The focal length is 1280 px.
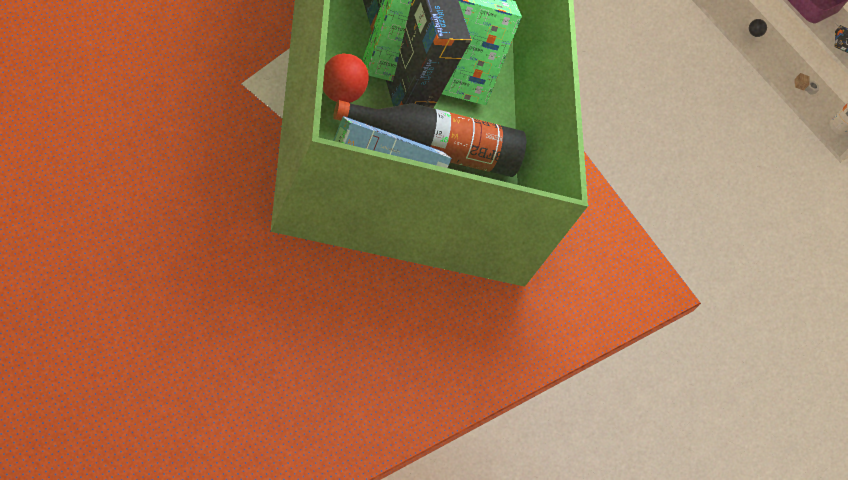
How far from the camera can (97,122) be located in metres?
1.859

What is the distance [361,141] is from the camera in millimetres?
1856

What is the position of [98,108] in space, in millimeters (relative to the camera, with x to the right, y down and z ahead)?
(-475, -192, 1873)

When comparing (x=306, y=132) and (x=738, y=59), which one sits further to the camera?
(x=738, y=59)

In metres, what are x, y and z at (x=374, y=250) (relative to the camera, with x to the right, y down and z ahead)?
(-0.073, 0.015, 1.892)

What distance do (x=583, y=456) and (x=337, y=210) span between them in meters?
1.387

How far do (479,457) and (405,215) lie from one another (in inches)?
47.30

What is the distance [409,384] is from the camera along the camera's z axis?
1.799 meters

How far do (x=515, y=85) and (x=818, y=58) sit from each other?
2.272 m

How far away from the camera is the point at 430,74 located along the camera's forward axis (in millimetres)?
1983

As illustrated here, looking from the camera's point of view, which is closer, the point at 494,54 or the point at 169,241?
the point at 169,241

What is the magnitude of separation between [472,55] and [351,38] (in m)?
0.210

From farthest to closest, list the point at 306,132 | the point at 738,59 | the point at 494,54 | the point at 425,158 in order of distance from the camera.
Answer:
the point at 738,59 > the point at 494,54 > the point at 425,158 > the point at 306,132

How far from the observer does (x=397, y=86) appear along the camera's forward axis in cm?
205.2

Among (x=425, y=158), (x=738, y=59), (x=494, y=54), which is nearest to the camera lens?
(x=425, y=158)

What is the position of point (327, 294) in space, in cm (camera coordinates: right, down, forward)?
(-13.8, 7.8, 183.4)

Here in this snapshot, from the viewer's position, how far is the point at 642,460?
9.972 ft

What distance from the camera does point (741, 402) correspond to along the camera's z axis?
324.2cm

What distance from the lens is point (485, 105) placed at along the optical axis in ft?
7.032

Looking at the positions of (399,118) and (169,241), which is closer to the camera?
(169,241)

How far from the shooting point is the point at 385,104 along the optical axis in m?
2.067

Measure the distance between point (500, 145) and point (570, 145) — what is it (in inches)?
6.11

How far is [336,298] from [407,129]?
0.994 feet
